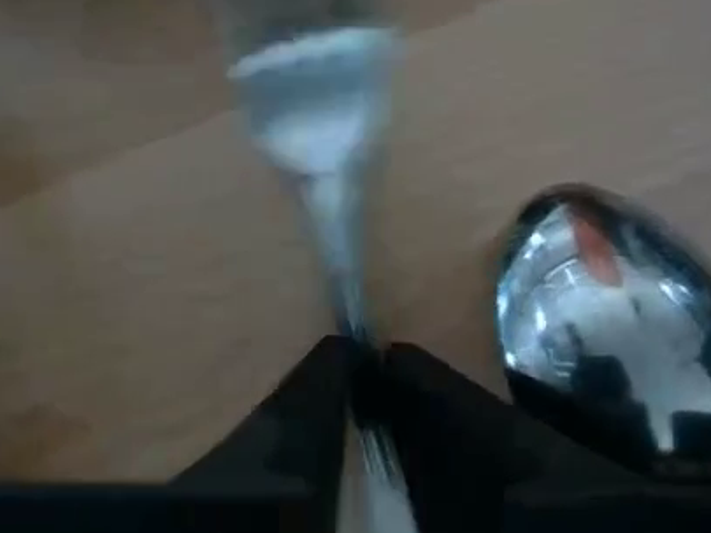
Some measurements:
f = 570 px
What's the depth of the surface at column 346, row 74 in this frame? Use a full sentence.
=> From where the picture was taken, the surface at column 346, row 74 is about 4.6 inches away.
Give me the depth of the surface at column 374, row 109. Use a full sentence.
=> By my estimate, the surface at column 374, row 109 is 4.6 inches from the camera.
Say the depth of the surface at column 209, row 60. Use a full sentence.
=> Seen from the camera, the surface at column 209, row 60 lies at a depth of 4.7 inches.
